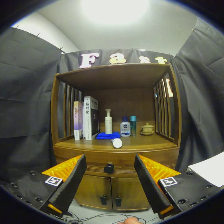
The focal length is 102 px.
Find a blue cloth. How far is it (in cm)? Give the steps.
Location: (108, 136)
Endpoints: (96, 136), (120, 135)
Size in pixels = sqrt((120 - 96)**2 + (136 - 135)**2) = 24 px
True size ~ 15.3 cm
Distance = focal length * true size / size in pixels = 102 * 15.3 / 24 = 65.0 cm
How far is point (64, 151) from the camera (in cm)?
42.7
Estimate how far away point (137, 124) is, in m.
0.795
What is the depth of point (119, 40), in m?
1.865
